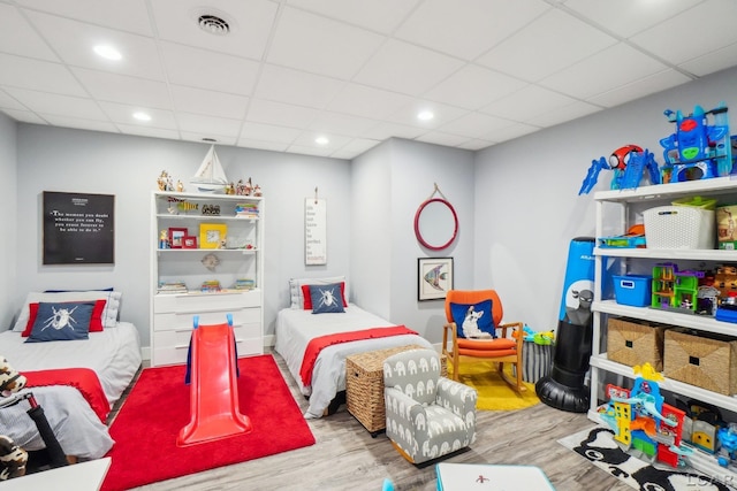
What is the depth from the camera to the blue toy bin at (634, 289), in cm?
277.3
